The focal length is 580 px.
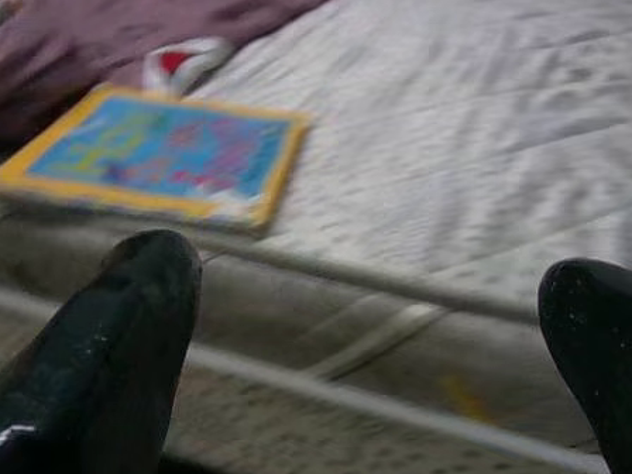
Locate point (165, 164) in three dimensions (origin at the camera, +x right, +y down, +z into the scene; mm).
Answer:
(-108, -52, 420)

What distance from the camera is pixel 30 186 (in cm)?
38.3

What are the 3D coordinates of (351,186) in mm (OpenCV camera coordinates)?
(26, -36, 415)

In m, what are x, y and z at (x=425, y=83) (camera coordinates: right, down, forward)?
(0.108, -0.151, 0.563)

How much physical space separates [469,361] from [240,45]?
1.552 feet

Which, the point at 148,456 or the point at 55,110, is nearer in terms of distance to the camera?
the point at 148,456

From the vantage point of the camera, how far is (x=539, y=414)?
0.303 metres

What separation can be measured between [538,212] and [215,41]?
1.267ft

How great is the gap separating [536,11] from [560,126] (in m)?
0.356

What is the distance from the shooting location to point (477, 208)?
1.275 ft

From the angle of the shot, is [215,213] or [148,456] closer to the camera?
[148,456]

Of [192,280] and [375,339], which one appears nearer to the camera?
[192,280]

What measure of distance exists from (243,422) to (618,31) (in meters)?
0.643

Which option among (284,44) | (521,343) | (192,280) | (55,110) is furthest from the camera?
(284,44)

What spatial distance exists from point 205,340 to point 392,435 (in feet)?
0.428

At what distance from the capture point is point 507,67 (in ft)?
1.962

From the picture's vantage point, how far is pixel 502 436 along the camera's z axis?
0.314 meters

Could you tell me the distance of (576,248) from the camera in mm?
350

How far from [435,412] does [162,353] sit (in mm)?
273

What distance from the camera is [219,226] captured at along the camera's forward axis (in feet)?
1.207

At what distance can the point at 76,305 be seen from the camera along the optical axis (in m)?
0.072

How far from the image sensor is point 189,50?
57.9cm

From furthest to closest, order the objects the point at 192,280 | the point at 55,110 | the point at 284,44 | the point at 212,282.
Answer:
the point at 284,44, the point at 55,110, the point at 212,282, the point at 192,280
